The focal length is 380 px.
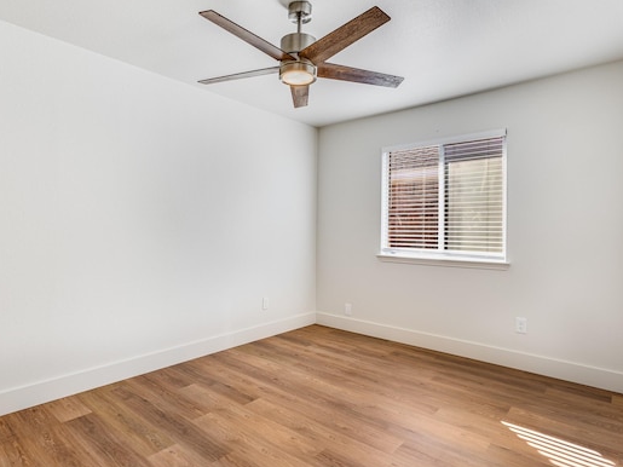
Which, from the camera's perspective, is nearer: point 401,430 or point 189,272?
point 401,430

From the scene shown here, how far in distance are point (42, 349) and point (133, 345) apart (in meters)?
0.63

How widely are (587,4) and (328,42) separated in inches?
57.2

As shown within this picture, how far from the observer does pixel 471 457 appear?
1977mm

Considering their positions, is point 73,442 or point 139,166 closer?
point 73,442

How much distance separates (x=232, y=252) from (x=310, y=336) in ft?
4.14

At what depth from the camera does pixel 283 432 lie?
85.3 inches

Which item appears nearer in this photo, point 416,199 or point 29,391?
point 29,391

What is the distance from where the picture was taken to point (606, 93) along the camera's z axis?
9.47 feet

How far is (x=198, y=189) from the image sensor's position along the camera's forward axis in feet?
11.1

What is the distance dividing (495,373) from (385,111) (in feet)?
8.72

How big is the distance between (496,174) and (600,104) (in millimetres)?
840

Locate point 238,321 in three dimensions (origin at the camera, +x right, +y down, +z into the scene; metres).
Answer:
(-0.72, 0.87, 3.76)

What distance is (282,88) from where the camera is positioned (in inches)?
132

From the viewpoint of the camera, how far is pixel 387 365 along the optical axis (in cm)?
328

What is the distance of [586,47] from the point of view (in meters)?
2.64

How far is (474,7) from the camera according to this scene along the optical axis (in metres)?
2.19

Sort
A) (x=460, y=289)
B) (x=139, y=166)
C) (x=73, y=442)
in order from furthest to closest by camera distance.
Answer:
(x=460, y=289), (x=139, y=166), (x=73, y=442)

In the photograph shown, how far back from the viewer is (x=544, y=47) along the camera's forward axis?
264 cm

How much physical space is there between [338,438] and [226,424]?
66cm

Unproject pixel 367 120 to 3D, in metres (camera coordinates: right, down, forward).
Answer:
(0.61, -1.24, 4.25)

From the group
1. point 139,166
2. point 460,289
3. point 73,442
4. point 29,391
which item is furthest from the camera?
point 460,289

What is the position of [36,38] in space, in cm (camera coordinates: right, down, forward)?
(-177, -126, 241)
